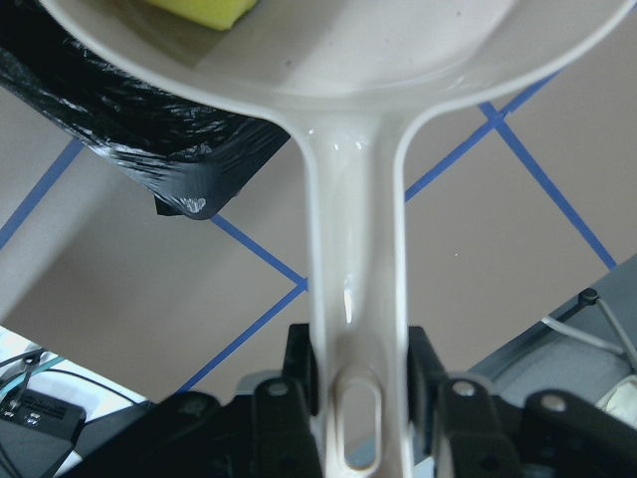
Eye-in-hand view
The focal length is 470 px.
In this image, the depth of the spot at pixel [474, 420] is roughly 9.5 cm.
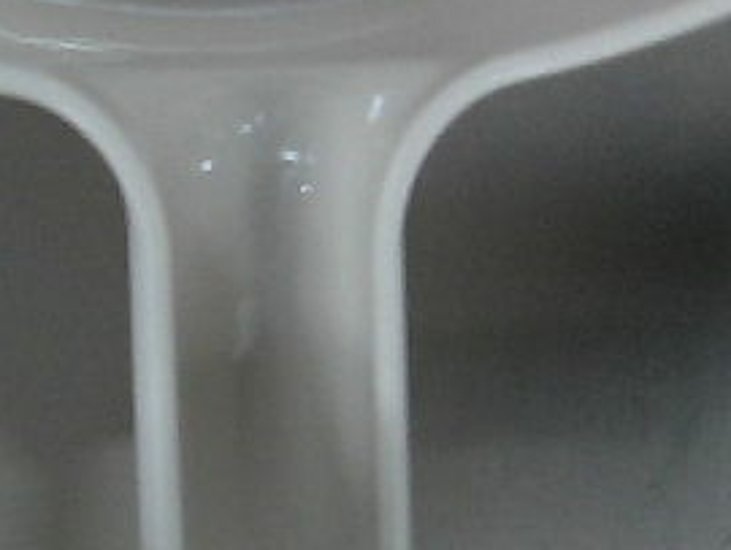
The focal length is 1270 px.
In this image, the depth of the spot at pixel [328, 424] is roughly 15.0 cm.
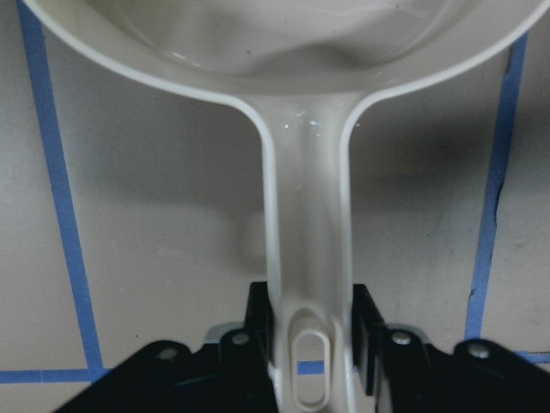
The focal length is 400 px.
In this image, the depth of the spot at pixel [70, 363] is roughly 25.0 cm.
